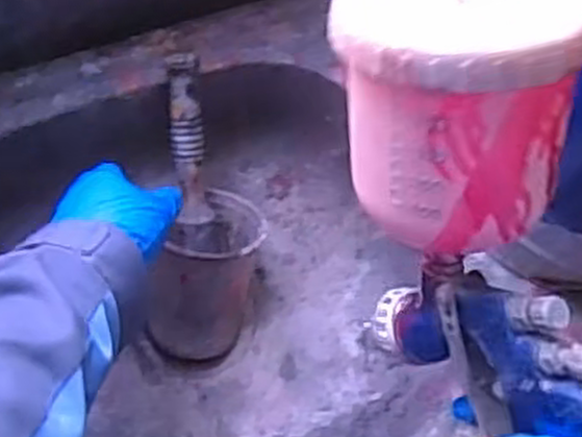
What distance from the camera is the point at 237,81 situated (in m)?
0.742

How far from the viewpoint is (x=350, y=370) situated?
2.329ft

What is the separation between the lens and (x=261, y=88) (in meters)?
0.744

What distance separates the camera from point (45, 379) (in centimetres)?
36.2

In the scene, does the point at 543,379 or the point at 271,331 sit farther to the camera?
the point at 271,331

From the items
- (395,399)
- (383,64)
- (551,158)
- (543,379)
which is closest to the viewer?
(383,64)

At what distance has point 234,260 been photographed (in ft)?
2.107

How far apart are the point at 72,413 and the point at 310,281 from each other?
38.0cm

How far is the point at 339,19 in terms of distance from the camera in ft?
1.172

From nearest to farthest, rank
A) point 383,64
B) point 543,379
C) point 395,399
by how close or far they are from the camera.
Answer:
point 383,64 → point 543,379 → point 395,399

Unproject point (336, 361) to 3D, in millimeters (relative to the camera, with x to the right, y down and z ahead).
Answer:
(33, 115, 712)

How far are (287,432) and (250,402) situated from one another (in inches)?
1.43

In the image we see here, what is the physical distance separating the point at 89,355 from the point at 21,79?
30.3 centimetres

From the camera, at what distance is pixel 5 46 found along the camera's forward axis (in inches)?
24.20

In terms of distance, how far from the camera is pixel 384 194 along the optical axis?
0.383m

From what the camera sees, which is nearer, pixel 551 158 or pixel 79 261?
pixel 551 158

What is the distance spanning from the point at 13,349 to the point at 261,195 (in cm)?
40.2

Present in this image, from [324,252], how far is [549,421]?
1.096 feet

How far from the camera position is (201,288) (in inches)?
24.91

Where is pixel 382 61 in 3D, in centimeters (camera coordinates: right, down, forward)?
(3.5, -6.3, 33.5)

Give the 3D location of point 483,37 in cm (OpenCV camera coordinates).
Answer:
(7.1, -6.9, 32.5)

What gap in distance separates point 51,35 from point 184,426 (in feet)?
1.072
